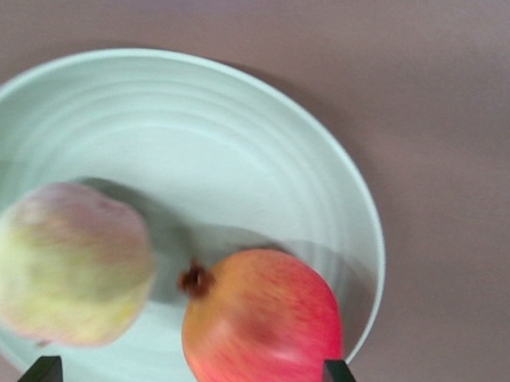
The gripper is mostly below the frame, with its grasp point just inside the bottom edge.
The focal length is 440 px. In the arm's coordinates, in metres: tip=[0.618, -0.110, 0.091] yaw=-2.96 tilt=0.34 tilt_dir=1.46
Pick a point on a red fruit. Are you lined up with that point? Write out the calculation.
Red fruit: at (261, 328)
Going straight down, the gripper lands at: (209, 301)
Error right in the image ≈ 0.024 m
Error up in the image ≈ -0.003 m
Image right, in the arm's axes = (cos(yaw), sin(yaw)) = (cos(-2.96), sin(-2.96)) = (-0.984, -0.181)
Image up, in the arm's axes = (-sin(yaw), cos(yaw)) = (0.181, -0.984)
Move = error right * image right + error up * image up = 0.024 * (-0.984, -0.181) + (-0.003) * (0.181, -0.984) = (-0.024, -0.001) m
Target = tip + move = (0.618, -0.110) + (-0.024, -0.001) = (0.594, -0.111) m
Distance to move = sqrt((-0.024)^2 + (-0.001)^2) = 0.024 m
Lined up (within 0.02 m)? 0.024 >= 0.02, so no
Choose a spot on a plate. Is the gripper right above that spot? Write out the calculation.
Plate: at (228, 169)
Going straight down, the gripper lands at: (209, 301)
Error right in the image ≈ 0.006 m
Error up in the image ≈ 0.048 m
Image right, in the arm's axes = (cos(yaw), sin(yaw)) = (cos(-2.96), sin(-2.96)) = (-0.984, -0.181)
Image up, in the arm's axes = (-sin(yaw), cos(yaw)) = (0.181, -0.984)
Move = error right * image right + error up * image up = 0.006 * (-0.984, -0.181) + 0.048 * (0.181, -0.984) = (0.003, -0.048) m
Target = tip + move = (0.618, -0.110) + (0.003, -0.048) = (0.621, -0.158) m
Distance to move = sqrt(0.003^2 + (-0.048)^2) = 0.048 m
Lined up (within 0.02 m)? 0.048 >= 0.02, so no
